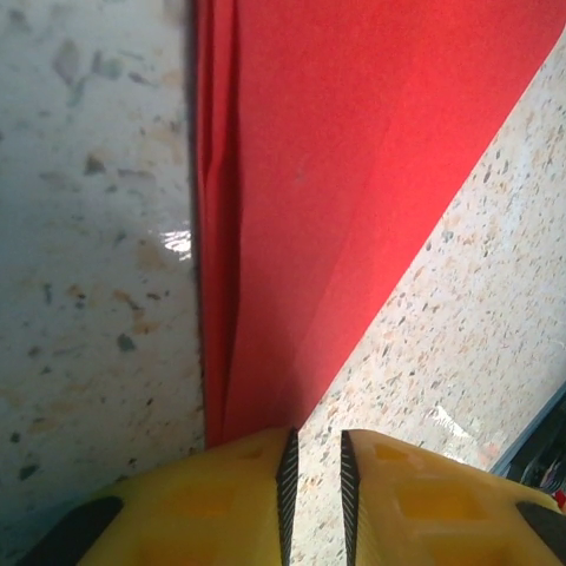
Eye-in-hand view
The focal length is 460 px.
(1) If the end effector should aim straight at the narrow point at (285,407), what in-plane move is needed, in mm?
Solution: Left: 6 mm, then up: 10 mm
